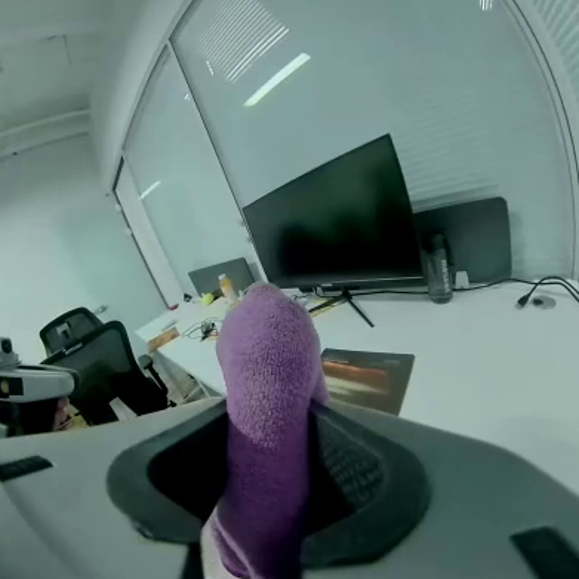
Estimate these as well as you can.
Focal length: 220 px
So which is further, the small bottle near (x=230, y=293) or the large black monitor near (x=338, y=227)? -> The small bottle
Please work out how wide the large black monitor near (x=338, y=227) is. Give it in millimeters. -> 359 millimeters
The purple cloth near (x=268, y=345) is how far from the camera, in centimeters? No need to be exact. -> 9 centimeters
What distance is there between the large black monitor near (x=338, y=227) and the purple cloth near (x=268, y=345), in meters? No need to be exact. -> 0.59 meters
